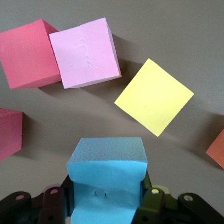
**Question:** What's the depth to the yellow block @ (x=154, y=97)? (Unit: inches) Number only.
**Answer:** 8

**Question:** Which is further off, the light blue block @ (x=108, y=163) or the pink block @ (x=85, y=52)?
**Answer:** pink block

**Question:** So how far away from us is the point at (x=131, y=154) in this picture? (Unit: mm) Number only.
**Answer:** 133

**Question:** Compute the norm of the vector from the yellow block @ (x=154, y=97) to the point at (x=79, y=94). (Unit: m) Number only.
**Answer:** 0.12

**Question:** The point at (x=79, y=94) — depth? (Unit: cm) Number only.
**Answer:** 26

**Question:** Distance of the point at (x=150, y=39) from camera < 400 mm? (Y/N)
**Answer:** Y.

